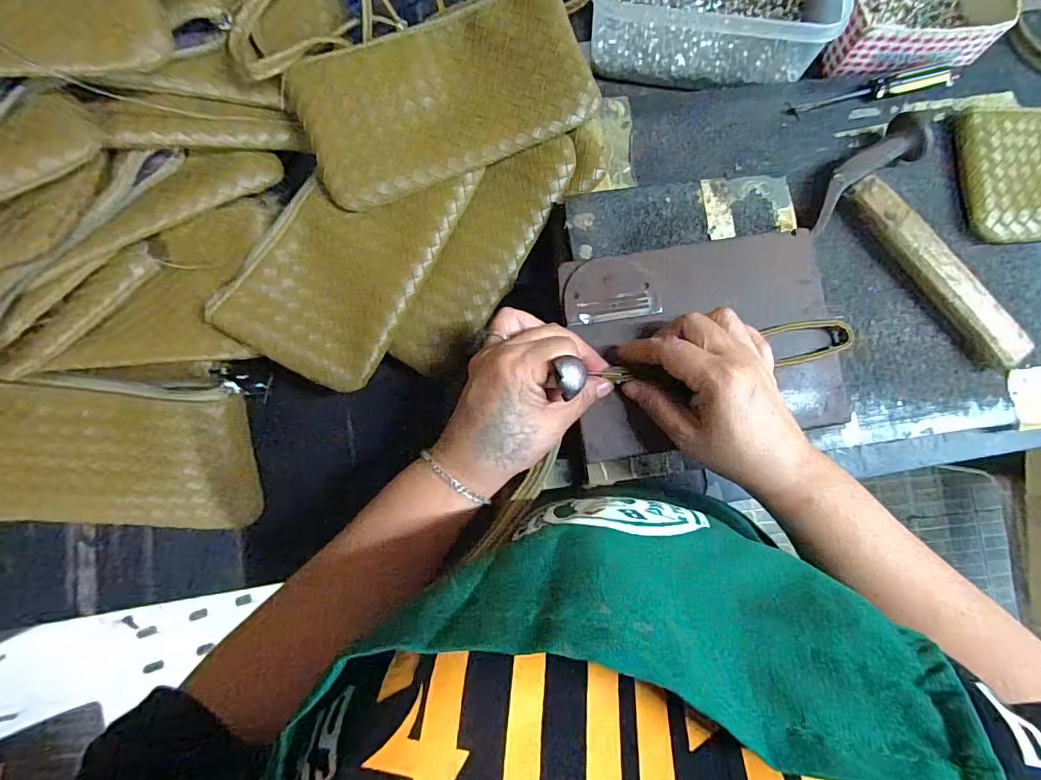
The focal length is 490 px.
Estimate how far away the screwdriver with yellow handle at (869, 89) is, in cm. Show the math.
Endpoints: (790, 106), (954, 74)
True span ≈ 13.7 cm
Apparent span = √((954 − 790)² + (106 − 74)²) = 167 px
Depth = focal length × true span ÷ apparent span = 490 × 13.7 ÷ 167 = 40.2 cm
